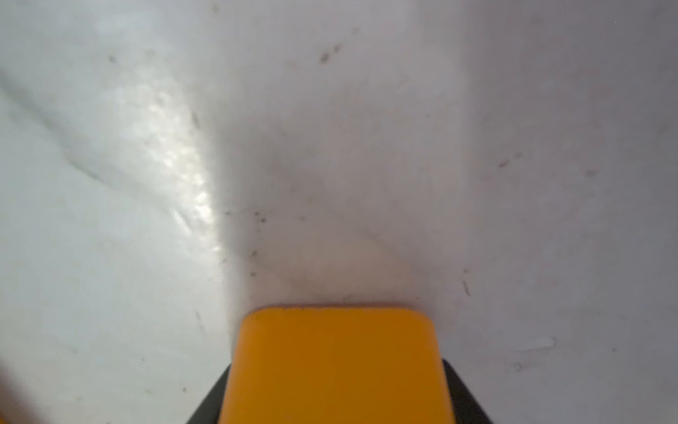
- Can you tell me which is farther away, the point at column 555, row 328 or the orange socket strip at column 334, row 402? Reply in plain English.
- The point at column 555, row 328 sits farther back.
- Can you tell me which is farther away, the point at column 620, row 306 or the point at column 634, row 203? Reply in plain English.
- The point at column 620, row 306 sits farther back.
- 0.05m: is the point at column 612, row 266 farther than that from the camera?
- yes
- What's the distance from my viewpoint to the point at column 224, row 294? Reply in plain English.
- About 0.080m.
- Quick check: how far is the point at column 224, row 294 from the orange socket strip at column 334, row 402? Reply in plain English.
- About 0.033m.
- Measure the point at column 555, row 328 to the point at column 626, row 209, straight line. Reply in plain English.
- The distance is about 0.039m.
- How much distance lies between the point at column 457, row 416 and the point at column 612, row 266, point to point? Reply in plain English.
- Roughly 0.051m.
